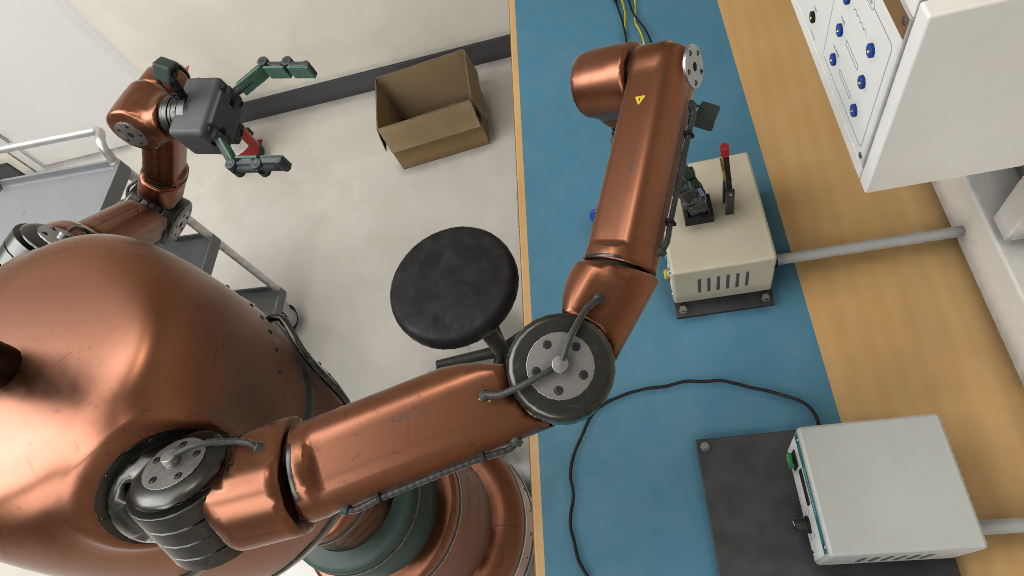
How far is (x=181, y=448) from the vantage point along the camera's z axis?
1.904 feet

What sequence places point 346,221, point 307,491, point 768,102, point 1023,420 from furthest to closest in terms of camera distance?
1. point 346,221
2. point 768,102
3. point 1023,420
4. point 307,491

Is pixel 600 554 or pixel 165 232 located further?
pixel 165 232

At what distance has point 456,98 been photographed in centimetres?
259.2

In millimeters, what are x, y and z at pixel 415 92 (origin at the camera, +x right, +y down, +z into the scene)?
(-392, -795, 2536)

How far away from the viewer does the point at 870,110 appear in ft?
2.101

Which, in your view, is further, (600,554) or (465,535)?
(465,535)

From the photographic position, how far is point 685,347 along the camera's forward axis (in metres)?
0.982

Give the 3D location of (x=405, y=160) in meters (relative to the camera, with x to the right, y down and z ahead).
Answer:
(-0.422, -0.505, 2.472)

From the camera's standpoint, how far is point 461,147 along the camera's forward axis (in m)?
2.451

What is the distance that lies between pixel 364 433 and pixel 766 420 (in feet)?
1.967

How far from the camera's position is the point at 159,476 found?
0.575m

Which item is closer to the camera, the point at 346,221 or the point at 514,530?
the point at 514,530

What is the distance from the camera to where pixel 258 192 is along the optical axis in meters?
2.689

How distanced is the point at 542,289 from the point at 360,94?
2.056 meters

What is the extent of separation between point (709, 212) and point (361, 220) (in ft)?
5.778

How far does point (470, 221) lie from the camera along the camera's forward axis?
2.304 m

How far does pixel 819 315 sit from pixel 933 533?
1.144 ft

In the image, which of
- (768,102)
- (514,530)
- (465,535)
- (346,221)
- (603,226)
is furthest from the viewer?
(346,221)

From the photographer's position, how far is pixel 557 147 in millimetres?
1242

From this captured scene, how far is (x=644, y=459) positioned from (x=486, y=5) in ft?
6.784

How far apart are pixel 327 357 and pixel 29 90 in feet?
6.442

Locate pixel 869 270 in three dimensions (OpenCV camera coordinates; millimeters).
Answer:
(551, -27, 961)
